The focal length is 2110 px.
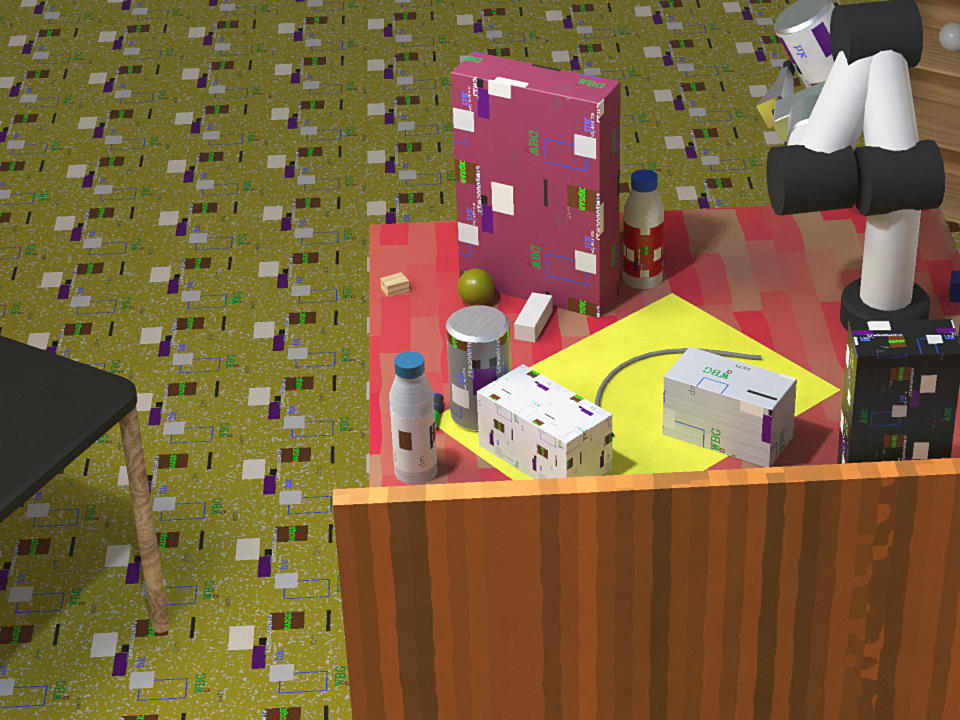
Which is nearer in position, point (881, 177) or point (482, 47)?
point (881, 177)

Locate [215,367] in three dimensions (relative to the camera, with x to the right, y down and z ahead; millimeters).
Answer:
(-486, 14, 3883)

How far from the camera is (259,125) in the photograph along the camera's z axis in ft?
15.201

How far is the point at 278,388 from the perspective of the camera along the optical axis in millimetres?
3823

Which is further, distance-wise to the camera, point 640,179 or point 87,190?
point 87,190

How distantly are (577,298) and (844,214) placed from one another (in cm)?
38.8

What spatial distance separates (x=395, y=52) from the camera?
16.078 feet

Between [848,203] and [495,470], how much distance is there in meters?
0.483

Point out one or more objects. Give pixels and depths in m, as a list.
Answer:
- block (533, 317): 2.366 m
- bottle (412, 420): 2.115 m

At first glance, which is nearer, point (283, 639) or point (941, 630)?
point (941, 630)

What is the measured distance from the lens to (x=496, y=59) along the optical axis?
2.331 meters

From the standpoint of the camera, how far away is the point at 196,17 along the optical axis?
508.4cm

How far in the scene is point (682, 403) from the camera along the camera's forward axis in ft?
7.149

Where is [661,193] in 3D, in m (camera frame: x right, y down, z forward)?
(0.373, -0.342, 4.343)

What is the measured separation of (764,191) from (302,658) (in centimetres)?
160.7

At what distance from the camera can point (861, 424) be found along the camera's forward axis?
2.068 meters

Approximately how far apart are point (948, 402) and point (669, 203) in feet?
7.503

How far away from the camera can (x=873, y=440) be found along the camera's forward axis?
2079 millimetres
